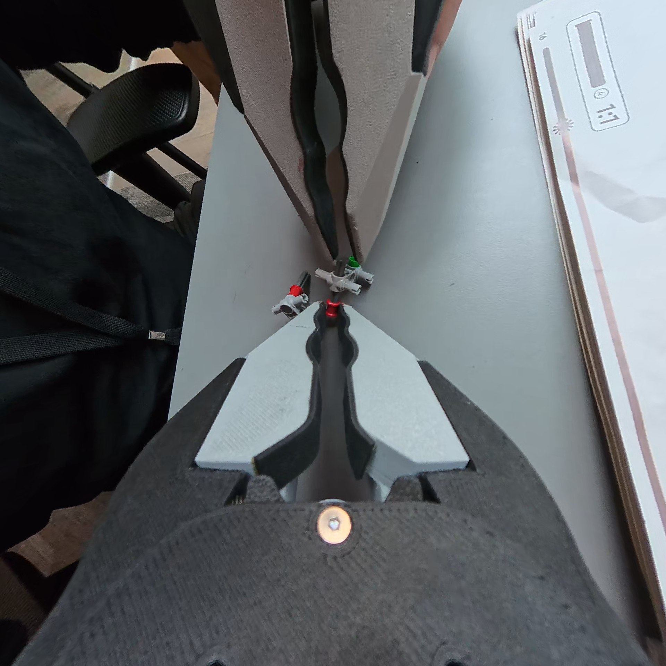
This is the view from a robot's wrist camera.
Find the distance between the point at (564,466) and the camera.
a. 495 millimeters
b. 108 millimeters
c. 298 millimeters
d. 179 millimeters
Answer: b
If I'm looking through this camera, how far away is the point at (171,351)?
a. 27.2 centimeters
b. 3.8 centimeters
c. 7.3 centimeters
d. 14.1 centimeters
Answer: a
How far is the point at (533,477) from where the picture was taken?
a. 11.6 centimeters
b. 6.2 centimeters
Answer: b
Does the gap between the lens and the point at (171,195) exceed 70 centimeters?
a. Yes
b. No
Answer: b
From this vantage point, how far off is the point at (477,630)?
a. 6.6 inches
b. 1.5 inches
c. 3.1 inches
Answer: b
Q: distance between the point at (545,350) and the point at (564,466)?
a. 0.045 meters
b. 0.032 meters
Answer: a
